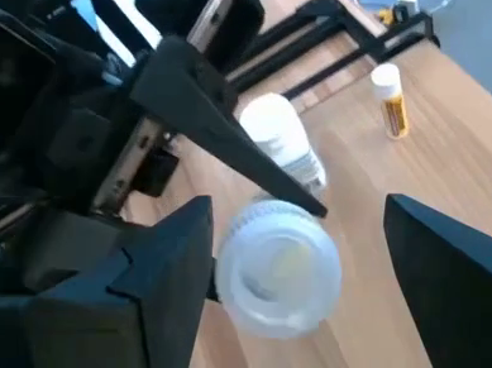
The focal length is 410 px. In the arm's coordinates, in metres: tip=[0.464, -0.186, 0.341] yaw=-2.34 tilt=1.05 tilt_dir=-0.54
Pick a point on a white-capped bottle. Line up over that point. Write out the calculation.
White-capped bottle: at (273, 263)
Where the gripper would land: (307, 211)
Gap right in the picture ≈ -0.010 m
Gap up in the picture ≈ -0.013 m
Picture right, in the arm's axes = (cos(yaw), sin(yaw)) = (cos(-2.34), sin(-2.34)) = (-0.696, -0.718)
Picture up, in the arm's axes = (-sin(yaw), cos(yaw)) = (0.718, -0.696)
Move = gap right * picture right + gap up * picture up = -0.010 * (-0.696, -0.718) + (-0.013) * (0.718, -0.696) = (-0.002, 0.016) m
Target = tip + move = (0.464, -0.186) + (-0.002, 0.016) = (0.462, -0.170) m
Distance to move = sqrt((-0.002)^2 + 0.016^2) = 0.016 m
Lined up to begin with (within 0.02 m)? 0.016 < 0.02, so yes
